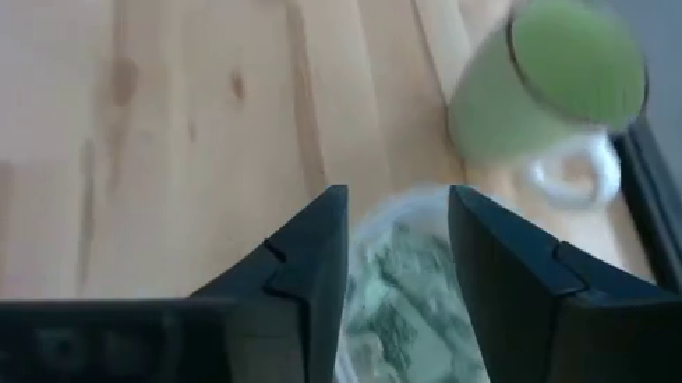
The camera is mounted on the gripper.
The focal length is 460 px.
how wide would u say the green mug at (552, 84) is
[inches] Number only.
3.4
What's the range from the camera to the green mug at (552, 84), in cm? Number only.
24.3
